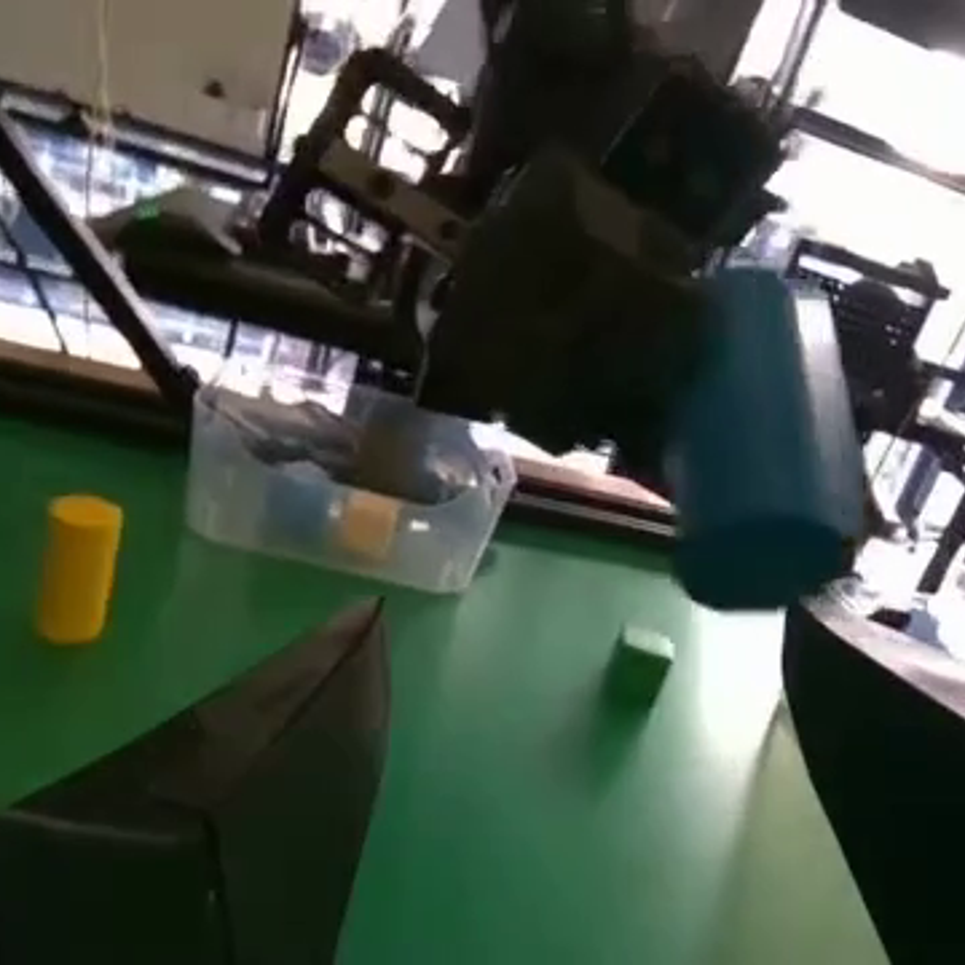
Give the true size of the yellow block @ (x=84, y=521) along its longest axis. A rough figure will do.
About 69 millimeters
